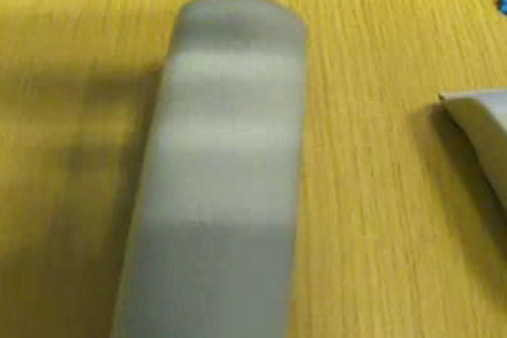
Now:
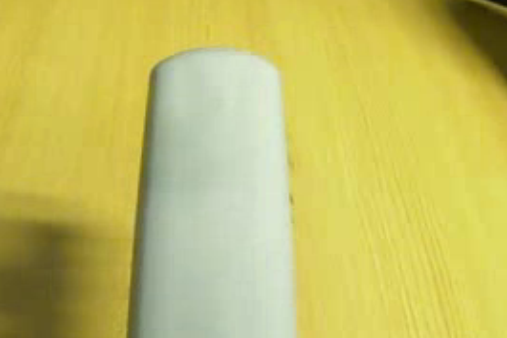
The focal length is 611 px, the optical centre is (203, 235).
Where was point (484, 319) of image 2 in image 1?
out of view
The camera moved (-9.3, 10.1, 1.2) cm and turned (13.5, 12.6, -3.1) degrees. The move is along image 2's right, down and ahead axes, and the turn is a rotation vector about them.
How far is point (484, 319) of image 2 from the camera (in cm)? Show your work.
Same point in image 1: out of view, so can't triangulate
Depth ≈ 33.1 cm
